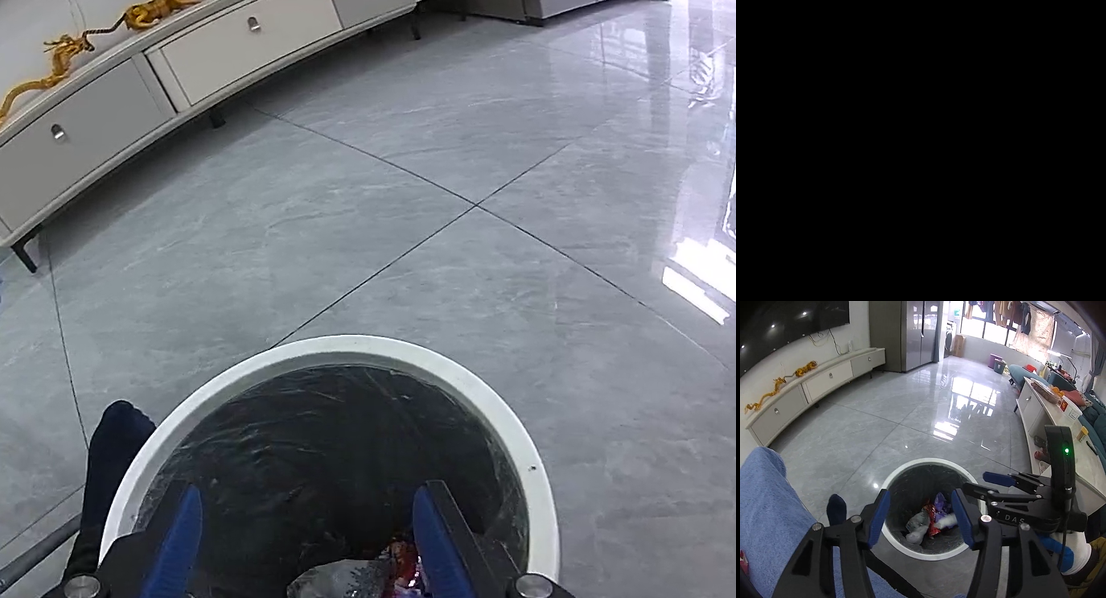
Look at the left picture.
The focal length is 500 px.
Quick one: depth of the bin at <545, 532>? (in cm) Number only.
19.3
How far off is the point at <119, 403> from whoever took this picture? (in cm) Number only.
48.2
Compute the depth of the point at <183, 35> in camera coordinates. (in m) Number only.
1.194
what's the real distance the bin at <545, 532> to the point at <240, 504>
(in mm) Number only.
229
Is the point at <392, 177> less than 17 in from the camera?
Nope.
